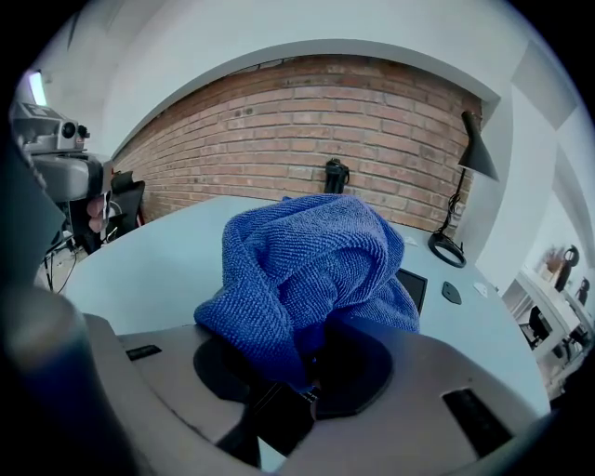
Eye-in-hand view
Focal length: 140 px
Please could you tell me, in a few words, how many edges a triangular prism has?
Nine edges

The point at column 401, row 152 or the bunched blue terry cloth at column 306, row 271: which one is farther away from the camera? Format: JSON
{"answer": "point at column 401, row 152"}

distance camera the point at column 358, row 173
[inches] Format: JSON
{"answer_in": 20}

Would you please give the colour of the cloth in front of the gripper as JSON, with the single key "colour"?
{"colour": "blue"}

What's the distance between the point at column 302, row 237 and the point at column 358, row 173? [inches] Format: JSON
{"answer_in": 23}

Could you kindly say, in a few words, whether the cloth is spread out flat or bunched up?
Bunched up

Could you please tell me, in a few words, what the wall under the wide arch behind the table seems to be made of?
Reddish-brown bricks

